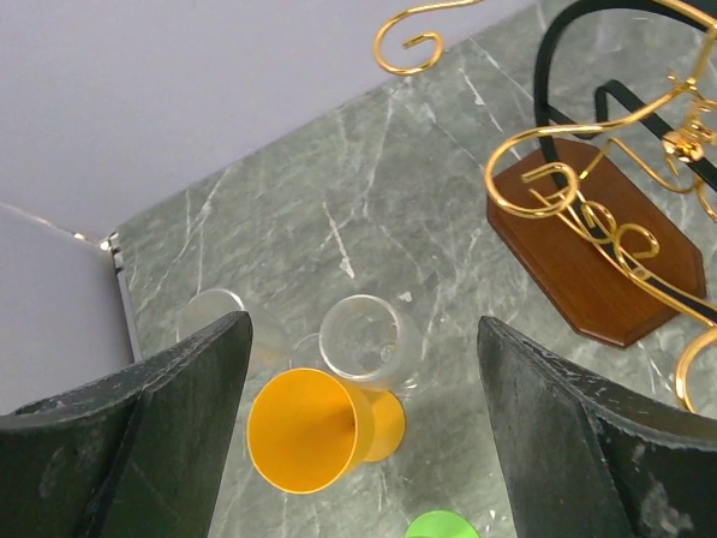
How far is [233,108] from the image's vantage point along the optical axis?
55.2 cm

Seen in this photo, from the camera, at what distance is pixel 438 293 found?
0.499m

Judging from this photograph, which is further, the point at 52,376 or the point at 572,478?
the point at 52,376

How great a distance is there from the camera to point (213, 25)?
0.454 meters

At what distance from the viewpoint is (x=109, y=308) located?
2.043 feet

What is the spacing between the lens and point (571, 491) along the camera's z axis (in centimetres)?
7.9

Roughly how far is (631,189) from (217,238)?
18.65 inches

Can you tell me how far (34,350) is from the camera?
1.585ft

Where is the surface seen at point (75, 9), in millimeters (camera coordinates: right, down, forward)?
(-239, -220, 396)

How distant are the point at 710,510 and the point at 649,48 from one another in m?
0.613

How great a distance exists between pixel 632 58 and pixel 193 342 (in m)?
0.591

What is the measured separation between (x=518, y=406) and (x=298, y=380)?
0.866 ft

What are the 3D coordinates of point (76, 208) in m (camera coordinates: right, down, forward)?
(-0.356, -0.077, 0.595)

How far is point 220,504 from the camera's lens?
49.5 centimetres

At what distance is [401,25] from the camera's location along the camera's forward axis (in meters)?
0.541

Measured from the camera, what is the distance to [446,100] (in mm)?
568

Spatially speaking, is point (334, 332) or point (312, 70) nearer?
point (334, 332)

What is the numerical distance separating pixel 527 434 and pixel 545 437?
11 millimetres

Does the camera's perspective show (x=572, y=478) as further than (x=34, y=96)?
No

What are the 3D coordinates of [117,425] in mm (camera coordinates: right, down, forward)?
(-38, 24, 74)

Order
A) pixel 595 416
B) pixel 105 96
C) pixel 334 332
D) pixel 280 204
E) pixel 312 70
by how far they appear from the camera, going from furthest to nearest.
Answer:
pixel 280 204 > pixel 312 70 > pixel 105 96 > pixel 334 332 > pixel 595 416

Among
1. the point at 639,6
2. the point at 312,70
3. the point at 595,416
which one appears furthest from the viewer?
the point at 312,70

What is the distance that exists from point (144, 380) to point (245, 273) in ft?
1.603
